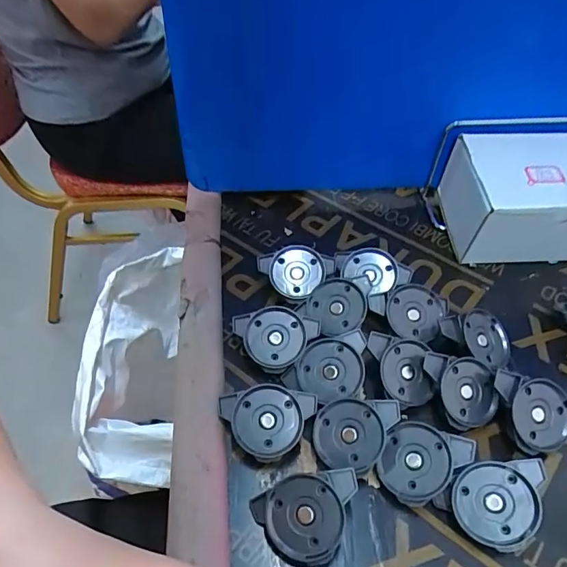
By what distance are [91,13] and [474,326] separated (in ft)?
2.662

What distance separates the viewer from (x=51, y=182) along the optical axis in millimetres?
1072

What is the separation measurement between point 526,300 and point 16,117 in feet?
3.413

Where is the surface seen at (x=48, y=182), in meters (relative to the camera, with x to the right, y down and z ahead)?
(-0.554, -0.232, 1.068)

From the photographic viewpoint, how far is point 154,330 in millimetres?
557

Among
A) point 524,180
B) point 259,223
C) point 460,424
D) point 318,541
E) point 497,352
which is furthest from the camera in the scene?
point 259,223

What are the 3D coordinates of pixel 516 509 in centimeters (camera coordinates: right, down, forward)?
(12.4, 12.1, 22.7)

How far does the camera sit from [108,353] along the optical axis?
1.592ft

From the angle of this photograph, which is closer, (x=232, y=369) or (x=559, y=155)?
(x=232, y=369)

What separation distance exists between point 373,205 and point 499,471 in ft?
0.875

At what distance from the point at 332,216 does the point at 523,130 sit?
16.8 cm

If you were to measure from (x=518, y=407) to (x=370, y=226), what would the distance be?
20.4 centimetres

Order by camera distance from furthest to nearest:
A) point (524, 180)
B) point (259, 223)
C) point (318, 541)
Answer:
point (259, 223), point (524, 180), point (318, 541)

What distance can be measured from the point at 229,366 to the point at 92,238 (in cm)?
86.4

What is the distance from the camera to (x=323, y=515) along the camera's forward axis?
223mm

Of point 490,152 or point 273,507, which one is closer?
point 273,507

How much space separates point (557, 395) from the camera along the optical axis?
27.3 cm

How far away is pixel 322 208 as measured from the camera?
1.407ft

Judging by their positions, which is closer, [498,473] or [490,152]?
[498,473]

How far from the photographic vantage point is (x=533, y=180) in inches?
14.18

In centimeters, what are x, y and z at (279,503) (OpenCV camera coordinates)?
(-0.3, 12.0, 23.0)

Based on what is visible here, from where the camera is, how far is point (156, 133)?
3.084ft

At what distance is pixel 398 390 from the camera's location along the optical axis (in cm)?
28.2
